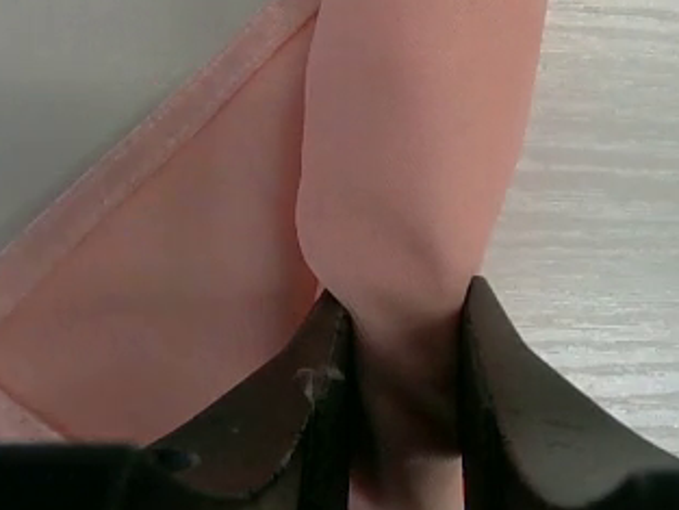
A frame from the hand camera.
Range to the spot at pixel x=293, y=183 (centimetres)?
I'd say 15.5 cm.
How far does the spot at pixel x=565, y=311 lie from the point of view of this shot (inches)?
I'd estimate 6.3 in.
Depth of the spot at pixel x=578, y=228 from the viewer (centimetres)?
About 15.7 cm from the camera.
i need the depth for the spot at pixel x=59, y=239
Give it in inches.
Close to 6.2 in.
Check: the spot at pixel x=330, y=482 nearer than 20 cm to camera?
Yes.
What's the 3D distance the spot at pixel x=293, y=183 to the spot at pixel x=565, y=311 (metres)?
Best guess: 0.056 m.
